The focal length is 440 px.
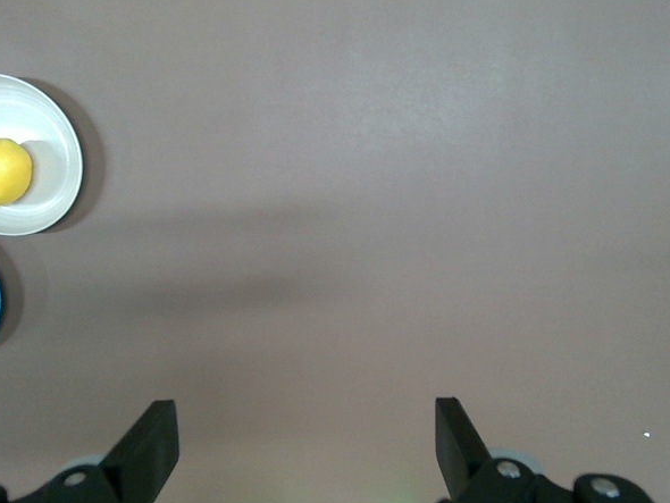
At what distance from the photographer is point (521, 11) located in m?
0.524

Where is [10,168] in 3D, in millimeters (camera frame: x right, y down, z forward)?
(-379, -97, 508)

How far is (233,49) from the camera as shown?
1.751 feet

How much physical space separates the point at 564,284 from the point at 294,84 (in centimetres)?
44.1

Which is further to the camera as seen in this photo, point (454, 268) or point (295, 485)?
point (295, 485)

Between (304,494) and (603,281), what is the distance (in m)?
0.520

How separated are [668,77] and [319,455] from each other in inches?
26.78

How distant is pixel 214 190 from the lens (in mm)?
567

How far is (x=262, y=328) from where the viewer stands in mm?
601

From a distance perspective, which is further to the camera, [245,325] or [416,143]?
[245,325]

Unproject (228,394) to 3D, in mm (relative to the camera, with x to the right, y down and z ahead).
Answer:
(-149, 201, 619)

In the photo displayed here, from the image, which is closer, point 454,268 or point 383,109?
point 383,109

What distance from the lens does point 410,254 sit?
0.582m

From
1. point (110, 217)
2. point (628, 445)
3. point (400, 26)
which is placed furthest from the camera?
point (628, 445)

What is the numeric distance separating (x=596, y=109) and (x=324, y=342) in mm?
463

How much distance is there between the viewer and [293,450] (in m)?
0.636

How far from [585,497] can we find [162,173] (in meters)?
0.565

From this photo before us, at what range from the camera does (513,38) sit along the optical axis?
53.0 cm

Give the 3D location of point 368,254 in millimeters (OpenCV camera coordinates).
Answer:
(44, 4, 582)

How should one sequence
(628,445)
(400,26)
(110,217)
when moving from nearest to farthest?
1. (400,26)
2. (110,217)
3. (628,445)

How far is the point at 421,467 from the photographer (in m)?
0.640

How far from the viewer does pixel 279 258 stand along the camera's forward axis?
58.3 centimetres

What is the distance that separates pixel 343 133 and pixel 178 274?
0.937 feet
